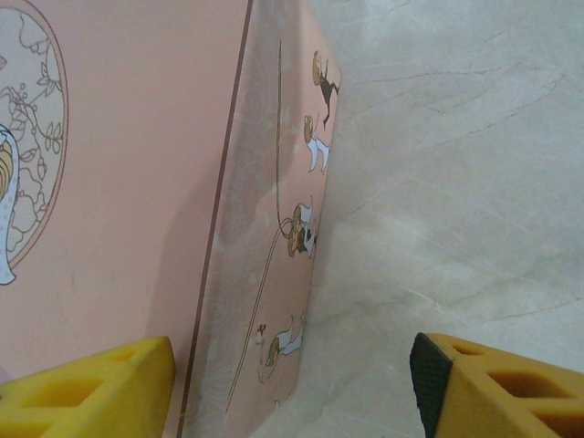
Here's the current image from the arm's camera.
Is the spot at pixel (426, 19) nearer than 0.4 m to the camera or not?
Yep.
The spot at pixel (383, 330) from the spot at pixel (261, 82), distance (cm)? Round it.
12 cm.
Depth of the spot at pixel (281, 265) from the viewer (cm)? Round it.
13 cm.
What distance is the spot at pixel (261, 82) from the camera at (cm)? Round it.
10 cm.
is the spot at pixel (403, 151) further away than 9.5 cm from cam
Yep.
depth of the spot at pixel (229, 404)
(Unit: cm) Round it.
11 cm.
